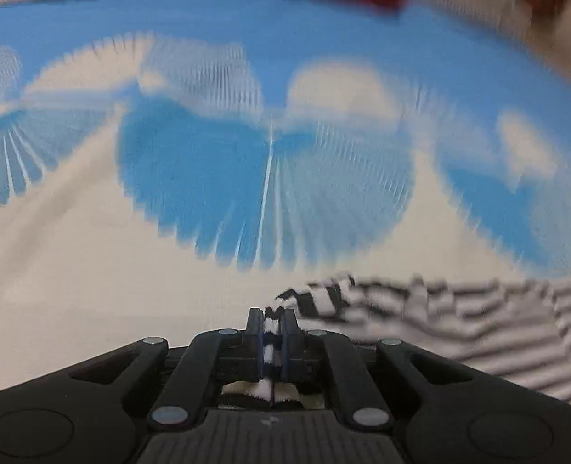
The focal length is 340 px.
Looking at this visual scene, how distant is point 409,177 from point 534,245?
0.180 metres

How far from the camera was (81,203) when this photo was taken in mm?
235

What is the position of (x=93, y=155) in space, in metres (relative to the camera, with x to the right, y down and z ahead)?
(-0.168, -0.067, 0.262)

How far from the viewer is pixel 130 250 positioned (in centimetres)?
22.5

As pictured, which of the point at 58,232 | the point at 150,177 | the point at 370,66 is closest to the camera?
the point at 58,232

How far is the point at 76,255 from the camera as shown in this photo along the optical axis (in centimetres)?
21.2

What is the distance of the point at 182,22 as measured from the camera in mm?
427

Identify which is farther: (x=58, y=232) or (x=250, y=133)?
(x=250, y=133)

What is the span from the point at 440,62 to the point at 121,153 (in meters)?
0.568

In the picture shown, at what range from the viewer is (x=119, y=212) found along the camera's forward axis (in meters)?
0.238

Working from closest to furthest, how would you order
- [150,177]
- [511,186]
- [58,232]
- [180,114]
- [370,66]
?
[58,232] < [150,177] < [180,114] < [511,186] < [370,66]

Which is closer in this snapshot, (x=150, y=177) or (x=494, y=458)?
(x=494, y=458)

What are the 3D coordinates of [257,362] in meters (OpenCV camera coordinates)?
(-0.008, 0.040, 0.100)

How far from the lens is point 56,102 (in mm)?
291

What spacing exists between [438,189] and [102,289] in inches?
12.56

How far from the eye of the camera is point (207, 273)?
0.750 ft

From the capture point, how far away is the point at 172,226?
9.54 inches

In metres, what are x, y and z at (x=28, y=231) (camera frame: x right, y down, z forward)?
(-0.198, -0.001, 0.211)

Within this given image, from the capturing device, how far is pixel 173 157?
0.278 metres

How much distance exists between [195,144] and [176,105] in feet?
0.208

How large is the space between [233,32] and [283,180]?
0.955 feet

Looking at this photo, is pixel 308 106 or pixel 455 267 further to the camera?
pixel 308 106

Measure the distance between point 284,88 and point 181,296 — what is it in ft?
0.864
